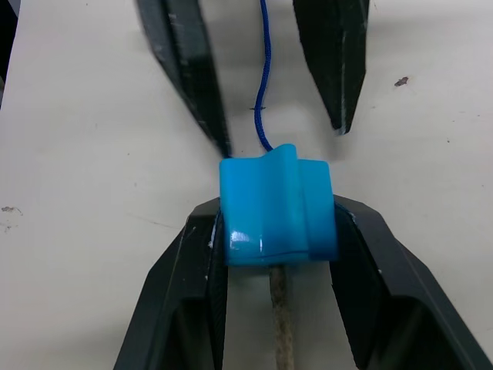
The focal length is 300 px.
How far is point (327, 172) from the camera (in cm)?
8.6
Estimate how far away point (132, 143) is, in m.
0.12
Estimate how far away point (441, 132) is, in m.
0.12
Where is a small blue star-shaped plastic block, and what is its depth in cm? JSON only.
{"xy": [276, 194], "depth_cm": 7.8}
